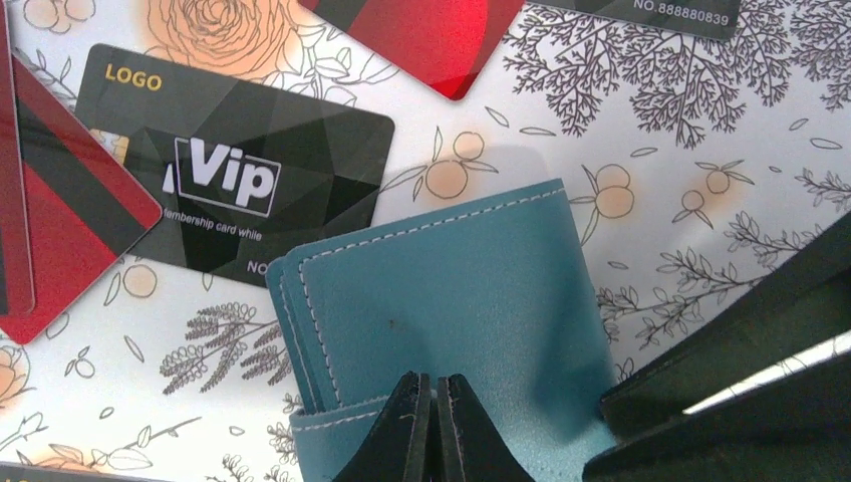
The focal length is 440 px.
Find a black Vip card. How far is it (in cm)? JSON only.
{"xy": [255, 158], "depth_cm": 11.8}
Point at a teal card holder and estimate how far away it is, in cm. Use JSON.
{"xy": [442, 293], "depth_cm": 10.4}
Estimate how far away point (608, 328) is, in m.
0.122
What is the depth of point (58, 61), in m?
0.117
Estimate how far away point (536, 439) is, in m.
0.107
